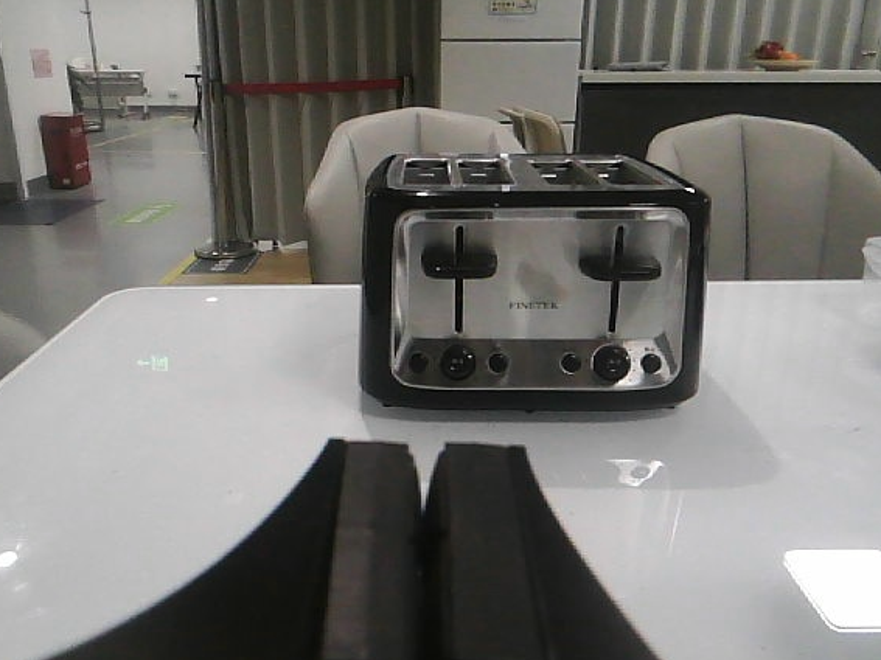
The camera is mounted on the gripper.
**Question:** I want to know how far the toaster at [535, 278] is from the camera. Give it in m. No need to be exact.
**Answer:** 0.56m.

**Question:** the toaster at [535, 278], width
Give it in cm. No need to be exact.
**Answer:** 25cm.

